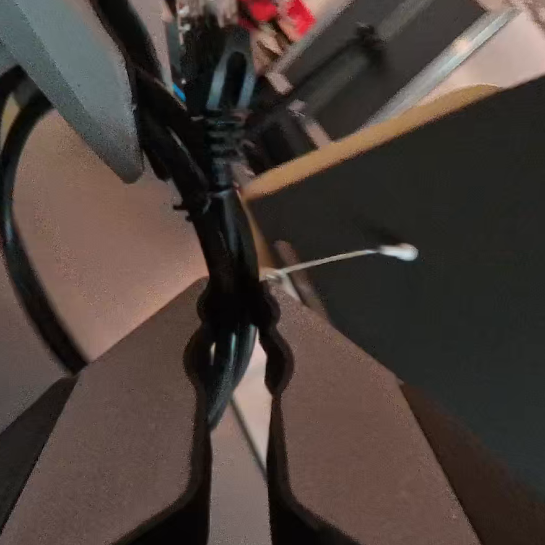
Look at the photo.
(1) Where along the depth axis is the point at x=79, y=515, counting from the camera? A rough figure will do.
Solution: Approximately 6 cm.
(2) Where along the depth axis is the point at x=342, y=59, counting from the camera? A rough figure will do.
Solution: Approximately 81 cm.
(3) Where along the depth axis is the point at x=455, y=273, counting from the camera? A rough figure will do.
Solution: Approximately 33 cm.
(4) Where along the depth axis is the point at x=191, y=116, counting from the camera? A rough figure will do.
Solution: Approximately 12 cm.
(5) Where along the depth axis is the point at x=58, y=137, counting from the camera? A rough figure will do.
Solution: Approximately 37 cm.
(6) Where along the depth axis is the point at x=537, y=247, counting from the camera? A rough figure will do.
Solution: Approximately 34 cm.
